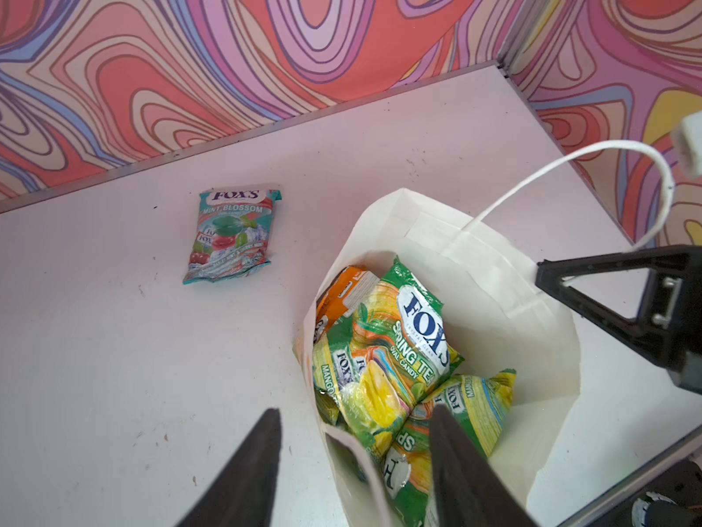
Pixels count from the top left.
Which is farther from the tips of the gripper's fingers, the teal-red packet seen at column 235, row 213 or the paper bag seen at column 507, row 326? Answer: the teal-red packet
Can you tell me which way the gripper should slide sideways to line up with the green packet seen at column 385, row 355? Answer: right
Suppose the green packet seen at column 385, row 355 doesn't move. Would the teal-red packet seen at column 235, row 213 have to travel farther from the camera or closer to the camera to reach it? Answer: closer
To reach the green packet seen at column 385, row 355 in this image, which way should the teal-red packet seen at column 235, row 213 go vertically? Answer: down
